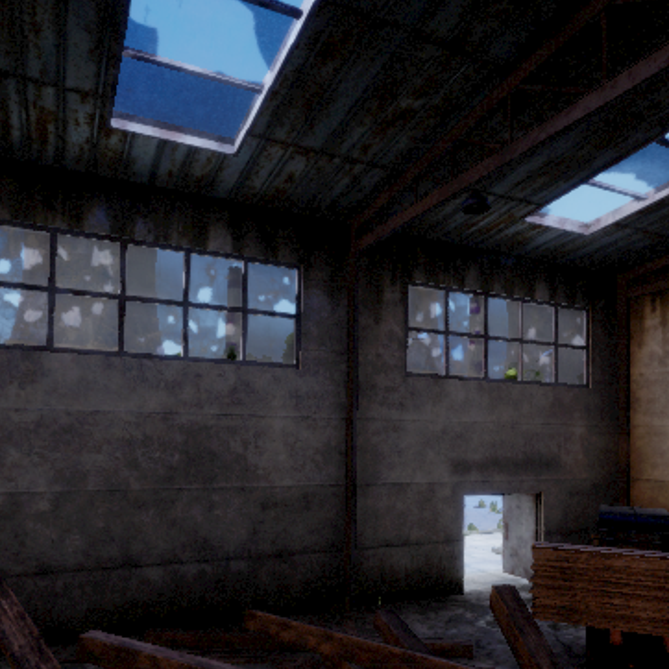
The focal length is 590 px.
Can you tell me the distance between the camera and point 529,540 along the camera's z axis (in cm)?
1404

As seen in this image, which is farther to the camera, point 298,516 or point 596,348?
point 596,348

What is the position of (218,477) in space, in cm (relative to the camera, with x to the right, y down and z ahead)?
(-212, 268, 1067)

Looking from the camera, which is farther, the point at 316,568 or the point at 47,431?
the point at 316,568

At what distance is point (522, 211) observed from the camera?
12387 millimetres

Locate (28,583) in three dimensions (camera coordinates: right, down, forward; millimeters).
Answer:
(-4907, 4012, 9098)

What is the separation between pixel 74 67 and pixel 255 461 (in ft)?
22.0

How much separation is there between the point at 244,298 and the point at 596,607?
7.85 metres

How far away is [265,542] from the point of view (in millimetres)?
10829

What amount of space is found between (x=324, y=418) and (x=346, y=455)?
895 millimetres

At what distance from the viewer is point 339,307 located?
40.3 ft

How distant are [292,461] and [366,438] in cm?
169

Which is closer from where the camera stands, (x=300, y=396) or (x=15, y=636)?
(x=15, y=636)

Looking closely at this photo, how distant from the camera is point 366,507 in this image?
1184cm

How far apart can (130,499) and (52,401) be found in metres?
2.07

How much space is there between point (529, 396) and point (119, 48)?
10.9 metres

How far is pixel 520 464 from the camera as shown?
13.7 meters

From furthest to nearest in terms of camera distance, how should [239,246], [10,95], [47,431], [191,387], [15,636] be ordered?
[239,246] → [191,387] → [47,431] → [10,95] → [15,636]

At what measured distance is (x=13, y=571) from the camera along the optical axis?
29.7 feet

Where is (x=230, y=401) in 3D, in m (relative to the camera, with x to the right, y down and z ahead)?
(-1.94, 1.31, 10.99)

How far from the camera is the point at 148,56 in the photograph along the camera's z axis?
26.8 ft

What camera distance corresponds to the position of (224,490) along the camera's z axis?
35.0ft

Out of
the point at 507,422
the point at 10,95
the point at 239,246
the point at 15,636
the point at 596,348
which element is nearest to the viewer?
the point at 15,636
